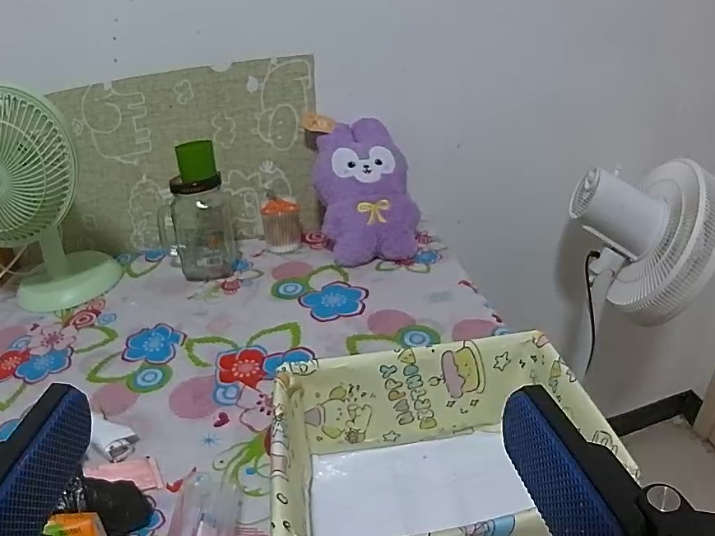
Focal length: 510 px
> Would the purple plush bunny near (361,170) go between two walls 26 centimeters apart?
yep
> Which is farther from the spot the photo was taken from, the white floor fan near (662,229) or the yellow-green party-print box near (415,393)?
The white floor fan is more distant.
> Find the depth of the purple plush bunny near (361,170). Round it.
I'd estimate 70 centimeters.
